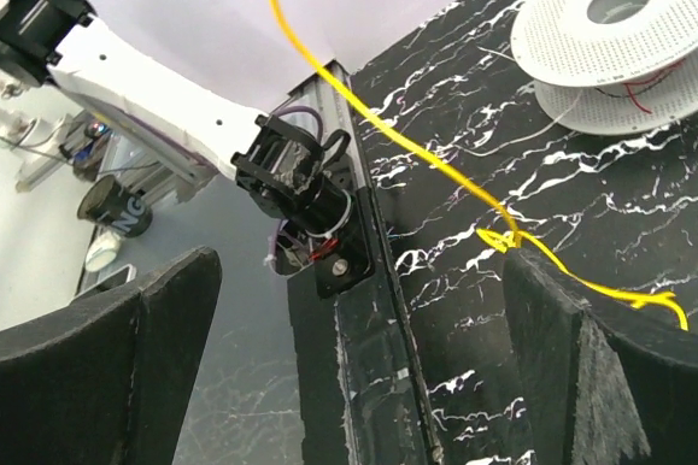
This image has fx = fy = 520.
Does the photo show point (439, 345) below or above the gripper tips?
below
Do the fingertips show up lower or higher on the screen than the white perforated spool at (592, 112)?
lower
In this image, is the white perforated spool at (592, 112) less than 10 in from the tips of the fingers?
no
